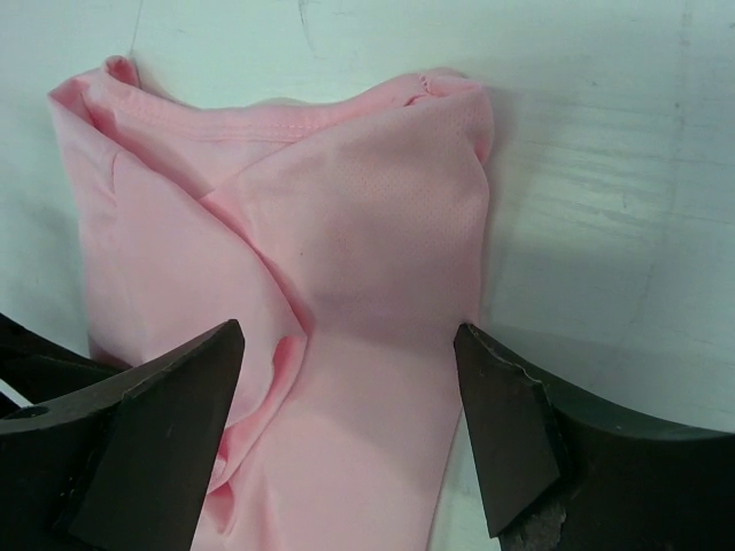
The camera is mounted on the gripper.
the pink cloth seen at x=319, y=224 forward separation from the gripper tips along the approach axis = 4 cm
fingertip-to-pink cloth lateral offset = Left by 1 cm
